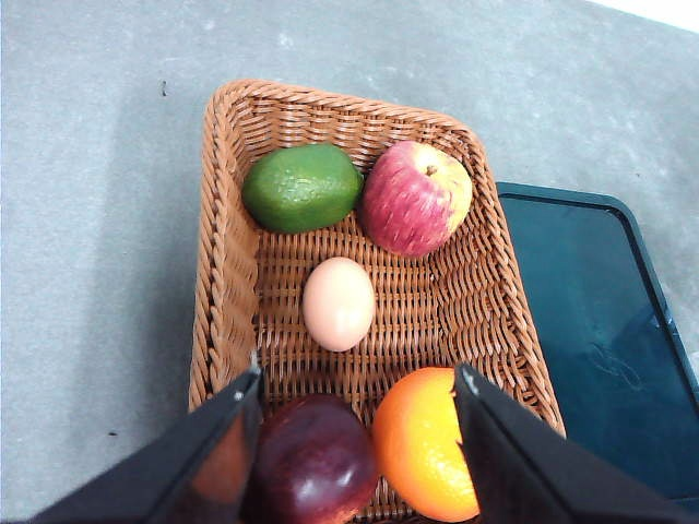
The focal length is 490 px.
**Question:** If a gripper meant to grasp the rightmost of the red-yellow apple or the green fruit @ 304,188 in the image slipped onto the other one, which did it end up grasping?
**Answer:** the green fruit

**Question:** From the camera's angle, does the red-yellow apple head right if it's pushed away from the green fruit @ 304,188?
**Answer:** yes

**Question:** If you crop this photo a little at a time from the top edge, which of the egg @ 339,292 or the green fruit @ 304,188 gets cut off first?
**Answer:** the green fruit

